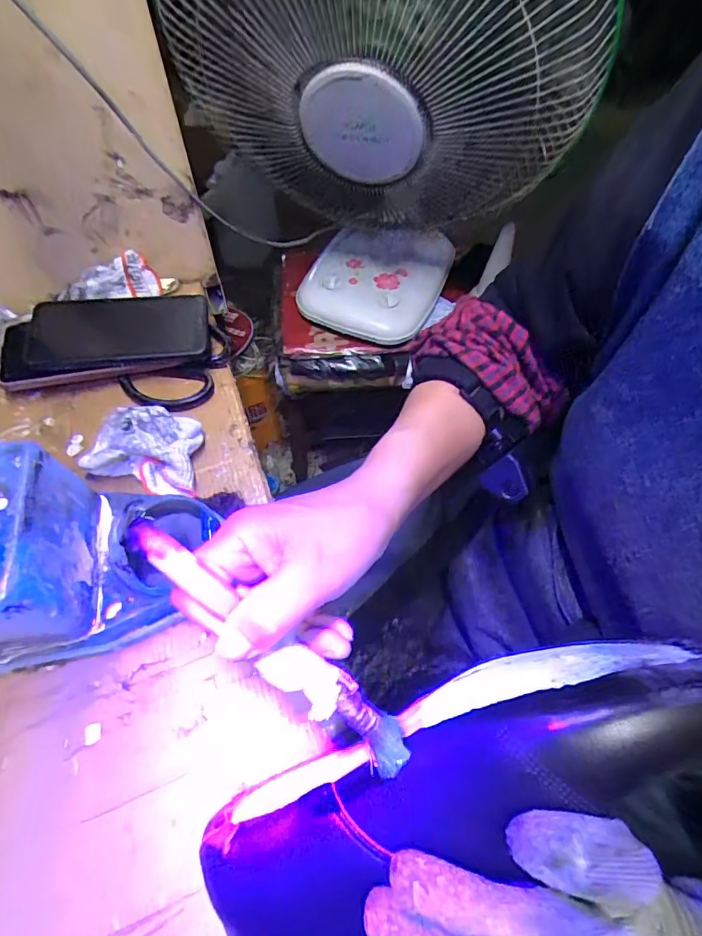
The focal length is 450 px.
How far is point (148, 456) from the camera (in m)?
0.343
